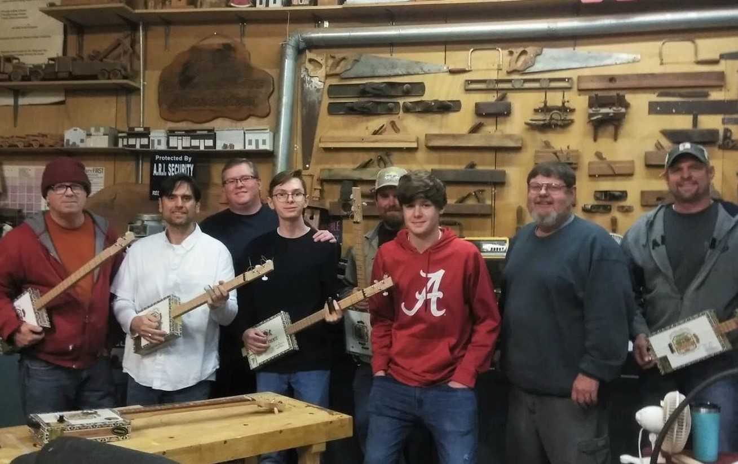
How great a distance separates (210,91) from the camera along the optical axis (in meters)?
4.73

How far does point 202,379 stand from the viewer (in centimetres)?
265

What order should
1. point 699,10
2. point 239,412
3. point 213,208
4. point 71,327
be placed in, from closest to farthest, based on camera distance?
point 239,412
point 71,327
point 699,10
point 213,208

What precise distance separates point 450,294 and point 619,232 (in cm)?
223

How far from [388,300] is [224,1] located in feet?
9.91

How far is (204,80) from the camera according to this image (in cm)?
475

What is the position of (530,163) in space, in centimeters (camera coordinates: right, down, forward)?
(106, -45, 425)

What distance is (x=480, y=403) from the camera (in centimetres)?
306

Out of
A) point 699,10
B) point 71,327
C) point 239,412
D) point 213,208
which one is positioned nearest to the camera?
point 239,412

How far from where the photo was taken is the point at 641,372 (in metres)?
2.69

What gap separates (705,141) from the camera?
3.98 meters

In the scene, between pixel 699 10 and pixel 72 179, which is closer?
pixel 72 179

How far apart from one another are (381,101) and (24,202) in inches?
113

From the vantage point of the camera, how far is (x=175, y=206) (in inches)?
107

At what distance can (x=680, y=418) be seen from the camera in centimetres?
168

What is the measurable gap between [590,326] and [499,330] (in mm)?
327

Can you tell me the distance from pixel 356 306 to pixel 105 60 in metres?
3.13

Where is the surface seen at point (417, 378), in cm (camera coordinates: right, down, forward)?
(17, 53, 234)

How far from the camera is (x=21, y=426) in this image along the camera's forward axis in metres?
2.05

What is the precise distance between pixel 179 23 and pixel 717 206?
12.7ft

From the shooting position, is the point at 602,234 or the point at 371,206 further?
the point at 371,206

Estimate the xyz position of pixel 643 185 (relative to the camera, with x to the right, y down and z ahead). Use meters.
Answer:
(1.74, -0.29, 4.11)

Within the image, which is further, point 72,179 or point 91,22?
point 91,22
